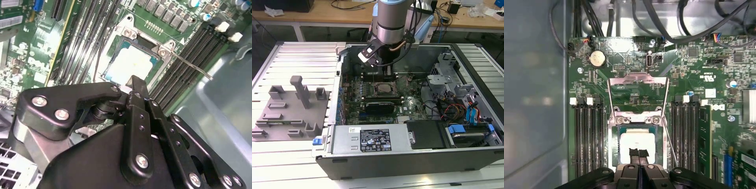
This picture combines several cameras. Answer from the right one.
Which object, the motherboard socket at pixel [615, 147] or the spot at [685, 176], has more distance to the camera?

the motherboard socket at pixel [615, 147]

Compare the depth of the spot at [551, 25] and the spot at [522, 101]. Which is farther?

the spot at [551, 25]

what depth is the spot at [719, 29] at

around 21.3 cm

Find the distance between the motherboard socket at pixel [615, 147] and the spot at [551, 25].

around 16.1 cm

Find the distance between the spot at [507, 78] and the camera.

around 11.0 cm

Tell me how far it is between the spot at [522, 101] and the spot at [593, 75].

around 9.4 cm

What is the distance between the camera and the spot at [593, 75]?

around 20.5 cm

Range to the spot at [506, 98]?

around 11.0 cm

